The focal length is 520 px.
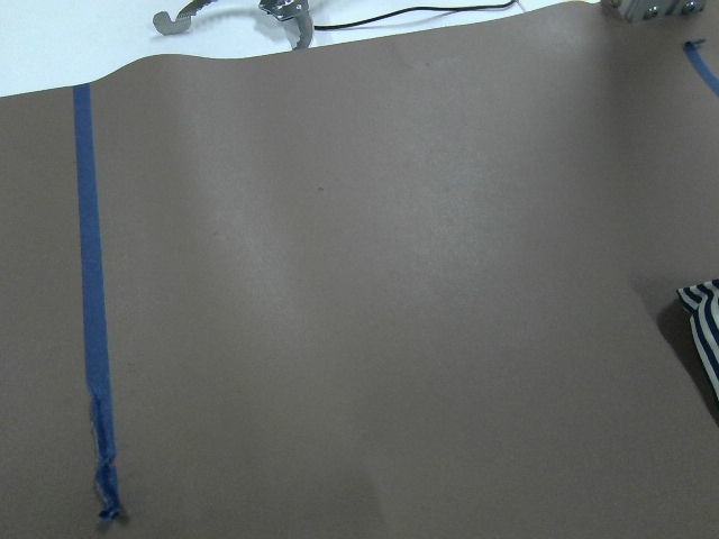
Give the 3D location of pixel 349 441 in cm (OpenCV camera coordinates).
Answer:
(-0.4, 7.2, 22.3)

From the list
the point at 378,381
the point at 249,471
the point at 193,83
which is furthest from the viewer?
the point at 193,83

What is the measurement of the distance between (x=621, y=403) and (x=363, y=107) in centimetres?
21.7

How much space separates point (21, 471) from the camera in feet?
0.693

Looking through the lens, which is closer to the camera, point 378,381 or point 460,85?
point 378,381

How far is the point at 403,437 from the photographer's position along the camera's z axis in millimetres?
225

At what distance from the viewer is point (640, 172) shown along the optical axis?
12.08 inches

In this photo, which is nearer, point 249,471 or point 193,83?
point 249,471

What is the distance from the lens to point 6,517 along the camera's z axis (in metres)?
0.203

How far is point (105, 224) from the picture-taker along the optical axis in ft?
0.891

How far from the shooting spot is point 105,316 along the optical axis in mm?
246

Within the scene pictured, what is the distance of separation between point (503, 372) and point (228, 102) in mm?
223

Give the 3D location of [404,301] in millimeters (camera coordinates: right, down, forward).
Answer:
(22, 14, 258)

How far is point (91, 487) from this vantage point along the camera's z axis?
0.687 ft

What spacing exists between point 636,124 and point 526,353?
180 millimetres

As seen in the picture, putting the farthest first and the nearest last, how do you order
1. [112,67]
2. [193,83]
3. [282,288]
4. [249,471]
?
[112,67] → [193,83] → [282,288] → [249,471]

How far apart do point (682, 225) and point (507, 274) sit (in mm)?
108

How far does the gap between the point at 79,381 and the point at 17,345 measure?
3.6cm

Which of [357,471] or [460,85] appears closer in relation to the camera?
[357,471]

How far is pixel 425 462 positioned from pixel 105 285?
17.2 centimetres

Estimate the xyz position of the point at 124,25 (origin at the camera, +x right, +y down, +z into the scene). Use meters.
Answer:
(-0.232, -0.244, 0.513)

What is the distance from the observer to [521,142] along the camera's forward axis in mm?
315

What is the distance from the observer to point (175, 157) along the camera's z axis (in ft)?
0.971
